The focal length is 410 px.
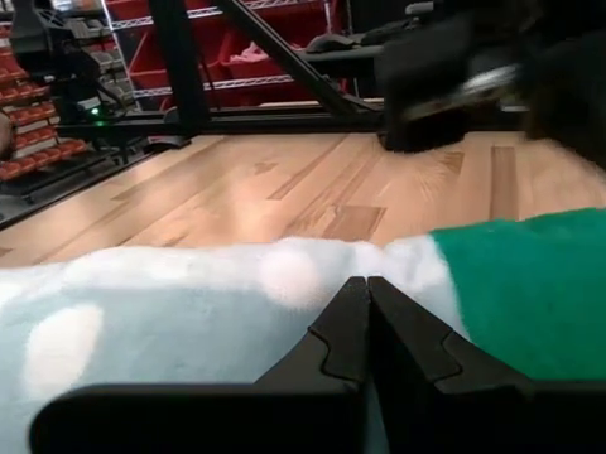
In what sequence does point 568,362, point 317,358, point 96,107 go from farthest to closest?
point 96,107 > point 568,362 > point 317,358

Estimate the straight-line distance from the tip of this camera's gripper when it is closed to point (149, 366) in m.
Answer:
0.064

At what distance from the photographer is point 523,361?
0.301 ft

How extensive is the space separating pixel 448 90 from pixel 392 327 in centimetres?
11.1

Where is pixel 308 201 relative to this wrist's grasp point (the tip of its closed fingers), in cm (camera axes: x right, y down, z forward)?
(-1.5, -3.8, 19.7)

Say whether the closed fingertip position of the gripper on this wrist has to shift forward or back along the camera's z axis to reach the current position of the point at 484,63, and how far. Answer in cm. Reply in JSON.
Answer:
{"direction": "forward", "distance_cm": 3.9}

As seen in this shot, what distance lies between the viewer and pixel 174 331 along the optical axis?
119 millimetres

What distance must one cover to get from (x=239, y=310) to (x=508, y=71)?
0.417 feet

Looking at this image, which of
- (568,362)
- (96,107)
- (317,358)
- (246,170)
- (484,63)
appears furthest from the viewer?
(96,107)

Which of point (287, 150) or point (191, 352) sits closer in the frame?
point (191, 352)

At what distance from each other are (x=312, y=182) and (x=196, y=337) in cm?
23.1

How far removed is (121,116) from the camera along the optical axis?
56.7cm

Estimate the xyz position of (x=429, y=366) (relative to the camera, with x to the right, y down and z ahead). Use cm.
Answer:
(1.9, 2.1, 6.1)

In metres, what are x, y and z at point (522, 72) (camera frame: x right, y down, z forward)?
(0.081, -0.057, 0.145)

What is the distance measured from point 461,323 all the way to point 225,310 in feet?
0.212

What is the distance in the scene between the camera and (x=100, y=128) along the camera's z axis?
1.811 feet

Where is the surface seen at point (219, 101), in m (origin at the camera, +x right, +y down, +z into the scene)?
(-0.108, -0.163, 0.543)

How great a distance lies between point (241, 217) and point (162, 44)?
28.6 cm

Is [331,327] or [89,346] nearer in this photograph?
[331,327]

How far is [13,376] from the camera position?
11.8 cm

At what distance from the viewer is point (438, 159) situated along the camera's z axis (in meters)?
0.334

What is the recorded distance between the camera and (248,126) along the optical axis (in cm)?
48.4

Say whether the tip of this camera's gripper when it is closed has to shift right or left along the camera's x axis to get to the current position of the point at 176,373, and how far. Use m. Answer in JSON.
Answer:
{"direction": "left", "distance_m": 0.053}

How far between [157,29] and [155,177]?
18.6 cm

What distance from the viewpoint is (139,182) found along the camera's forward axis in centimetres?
39.0

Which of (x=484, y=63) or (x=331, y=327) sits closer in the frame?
(x=331, y=327)

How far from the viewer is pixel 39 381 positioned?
4.56 inches
